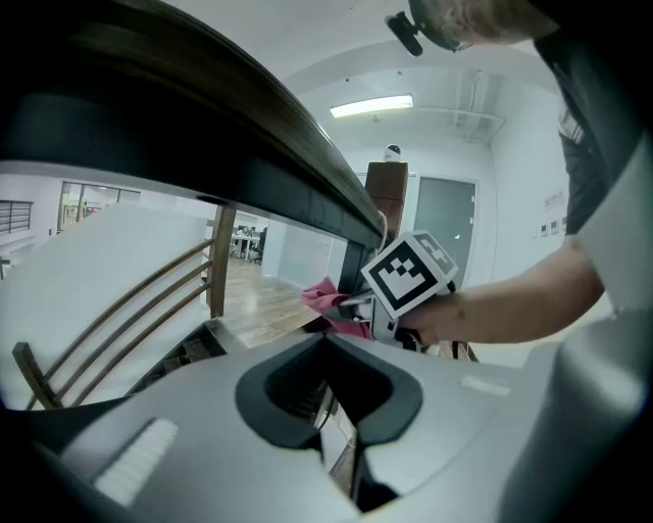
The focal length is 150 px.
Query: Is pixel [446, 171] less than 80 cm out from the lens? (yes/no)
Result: No.
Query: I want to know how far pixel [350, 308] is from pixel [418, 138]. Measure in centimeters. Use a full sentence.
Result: A straight line from pixel [350, 308] to pixel [418, 138] would be 273 cm long.
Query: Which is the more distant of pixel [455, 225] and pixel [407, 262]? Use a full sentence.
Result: Depth comparison of pixel [455, 225] and pixel [407, 262]: the farther is pixel [455, 225].
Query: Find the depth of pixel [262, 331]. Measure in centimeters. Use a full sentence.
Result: From the viewpoint of this photo, pixel [262, 331] is 119 cm away.
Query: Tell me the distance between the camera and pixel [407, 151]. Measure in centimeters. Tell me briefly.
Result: From the lens, pixel [407, 151] is about 178 cm away.
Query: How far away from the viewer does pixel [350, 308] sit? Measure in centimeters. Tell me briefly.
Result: In camera coordinates, pixel [350, 308] has a depth of 20 cm.
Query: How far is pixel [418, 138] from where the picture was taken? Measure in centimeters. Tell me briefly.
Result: The picture puts pixel [418, 138] at a depth of 167 cm.
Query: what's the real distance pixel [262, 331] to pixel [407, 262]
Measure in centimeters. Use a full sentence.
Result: A straight line from pixel [262, 331] to pixel [407, 262] would be 135 cm long.
